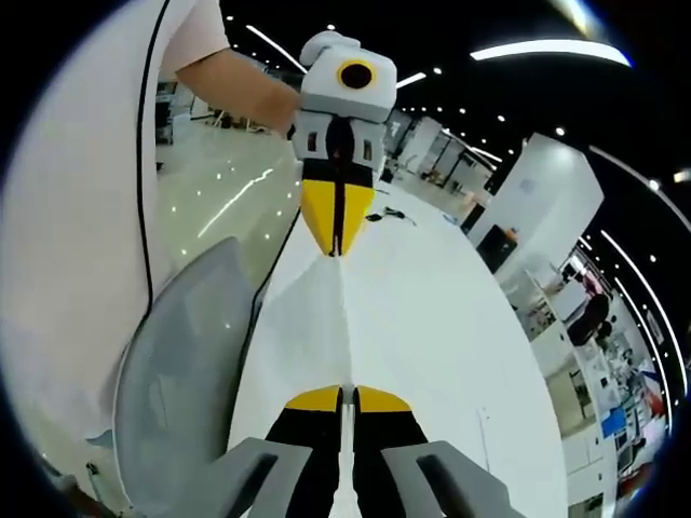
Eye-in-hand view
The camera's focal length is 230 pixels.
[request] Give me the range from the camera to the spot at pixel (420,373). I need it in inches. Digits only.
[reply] 19.2
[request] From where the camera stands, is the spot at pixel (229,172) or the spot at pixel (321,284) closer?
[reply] spot at pixel (321,284)
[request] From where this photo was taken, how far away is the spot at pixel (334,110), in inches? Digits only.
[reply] 6.4
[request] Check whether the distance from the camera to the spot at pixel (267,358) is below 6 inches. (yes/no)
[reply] No
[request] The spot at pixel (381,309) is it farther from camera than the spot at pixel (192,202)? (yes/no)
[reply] No
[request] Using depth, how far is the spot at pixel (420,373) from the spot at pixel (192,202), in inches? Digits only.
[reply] 113.8
